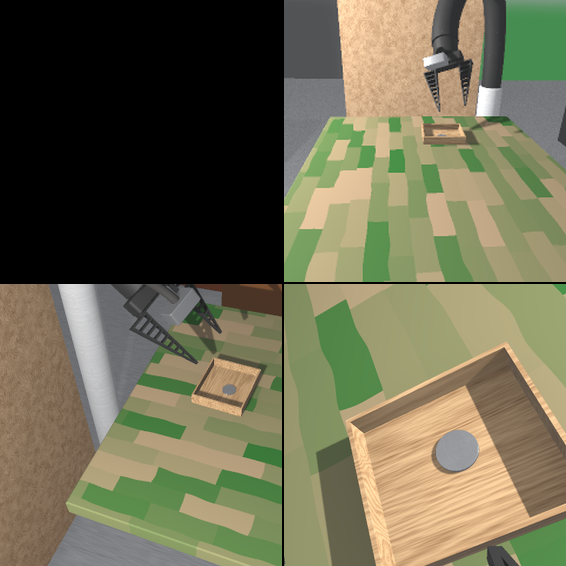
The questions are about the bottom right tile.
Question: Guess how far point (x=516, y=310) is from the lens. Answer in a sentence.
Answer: Seen from the camera, point (x=516, y=310) lies at a depth of 19.9 centimetres.

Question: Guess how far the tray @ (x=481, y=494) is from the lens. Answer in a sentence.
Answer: Seen from the camera, the tray @ (x=481, y=494) lies at a depth of 15.5 centimetres.

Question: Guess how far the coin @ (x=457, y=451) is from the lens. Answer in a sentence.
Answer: Seen from the camera, the coin @ (x=457, y=451) lies at a depth of 16.7 centimetres.

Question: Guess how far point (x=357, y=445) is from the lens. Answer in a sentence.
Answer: Seen from the camera, point (x=357, y=445) lies at a depth of 17.4 centimetres.

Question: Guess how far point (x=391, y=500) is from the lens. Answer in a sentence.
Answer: Seen from the camera, point (x=391, y=500) lies at a depth of 16.9 centimetres.

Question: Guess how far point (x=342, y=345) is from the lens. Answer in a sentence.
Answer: Seen from the camera, point (x=342, y=345) lies at a depth of 23.9 centimetres.

